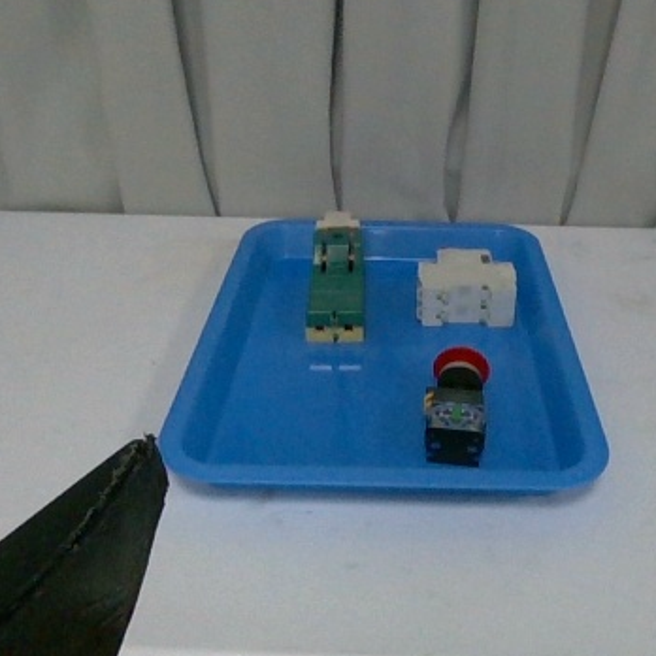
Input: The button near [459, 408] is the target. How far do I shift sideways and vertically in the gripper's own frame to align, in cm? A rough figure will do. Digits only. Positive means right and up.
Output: [3, -22]
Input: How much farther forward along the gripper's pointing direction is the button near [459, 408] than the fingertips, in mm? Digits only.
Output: 282
